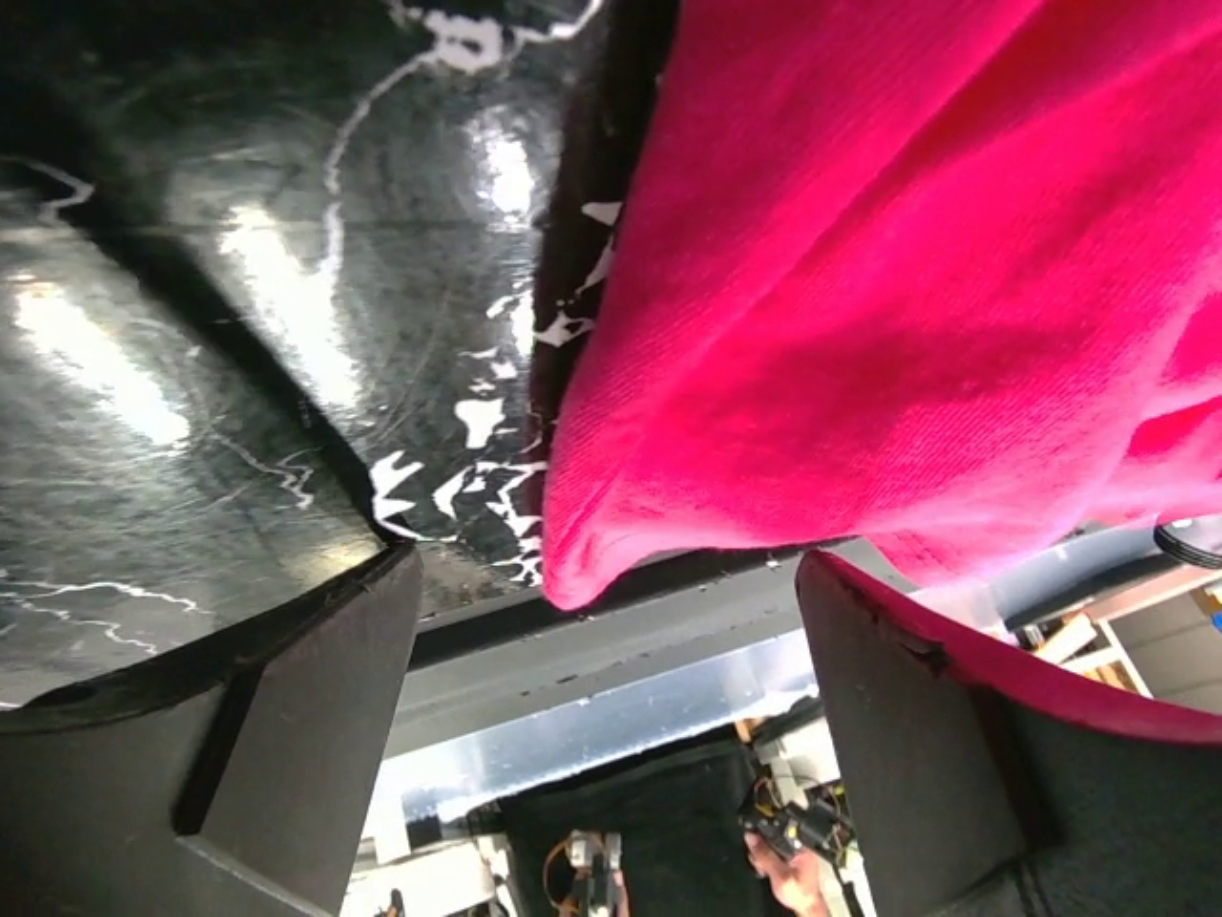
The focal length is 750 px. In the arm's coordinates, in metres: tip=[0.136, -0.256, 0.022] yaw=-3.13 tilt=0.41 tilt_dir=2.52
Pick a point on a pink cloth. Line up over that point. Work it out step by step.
Pink cloth: pixel (909, 316)
Going straight down, the gripper lands at: (601, 553)
Offset right in the picture ≈ 0.044 m
Offset up in the picture ≈ 0.061 m
Picture right, in the arm's axes = (cos(yaw), sin(yaw)) = (cos(-3.13), sin(-3.13)) = (-1.000, -0.012)
Picture up, in the arm's axes = (-sin(yaw), cos(yaw)) = (0.012, -1.000)
Move = offset right * picture right + offset up * picture up = 0.044 * (-1.000, -0.012) + 0.061 * (0.012, -1.000) = (-0.043, -0.062) m
Target = tip + move = (0.136, -0.256) + (-0.043, -0.062) = (0.093, -0.318) m
Length of the move = sqrt((-0.043)^2 + (-0.062)^2) = 0.075 m
Already lined up (within 0.02 m)? 0.075 >= 0.02, so no
